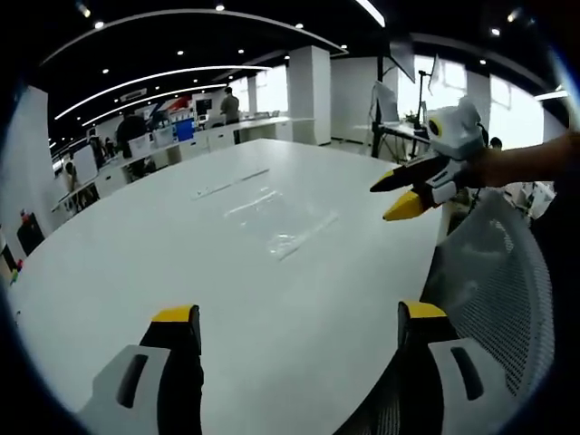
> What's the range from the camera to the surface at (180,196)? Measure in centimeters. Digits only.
55
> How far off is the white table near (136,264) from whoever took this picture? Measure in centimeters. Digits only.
29
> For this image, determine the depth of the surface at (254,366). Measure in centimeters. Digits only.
16
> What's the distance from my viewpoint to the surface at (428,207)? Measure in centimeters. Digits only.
19
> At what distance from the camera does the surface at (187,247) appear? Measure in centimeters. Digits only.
34
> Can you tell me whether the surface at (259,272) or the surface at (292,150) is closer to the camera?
surface at (259,272)
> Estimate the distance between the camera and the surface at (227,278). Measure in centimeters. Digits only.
28
